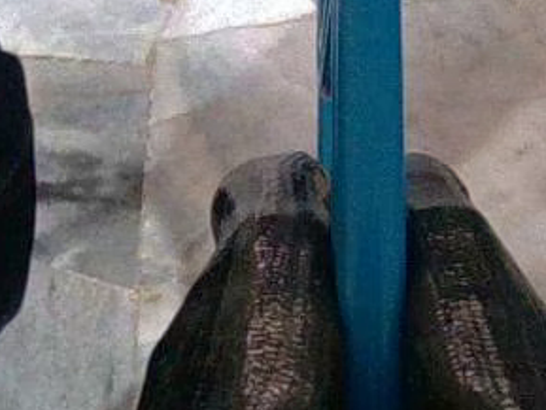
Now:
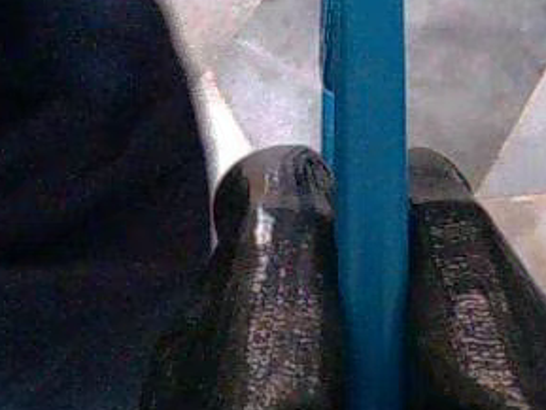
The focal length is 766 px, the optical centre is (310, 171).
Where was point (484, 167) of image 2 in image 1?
out of view
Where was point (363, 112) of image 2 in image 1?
moved
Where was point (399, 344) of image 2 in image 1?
on the gripper
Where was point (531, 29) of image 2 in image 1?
out of view
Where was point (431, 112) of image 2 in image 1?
out of view
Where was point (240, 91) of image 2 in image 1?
out of view
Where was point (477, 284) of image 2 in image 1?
on the gripper
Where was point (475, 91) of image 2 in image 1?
out of view
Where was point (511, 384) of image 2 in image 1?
on the gripper
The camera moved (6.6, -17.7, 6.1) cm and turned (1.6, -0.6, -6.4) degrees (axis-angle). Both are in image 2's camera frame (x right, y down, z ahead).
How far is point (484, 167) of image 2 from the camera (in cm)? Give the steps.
Same point in image 1: out of view, so can't triangulate
Depth by eye ≈ 76.3 cm
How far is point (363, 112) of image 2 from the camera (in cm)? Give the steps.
Same point in image 1: it moved, so can't triangulate
Depth by eye ≈ 7.1 cm
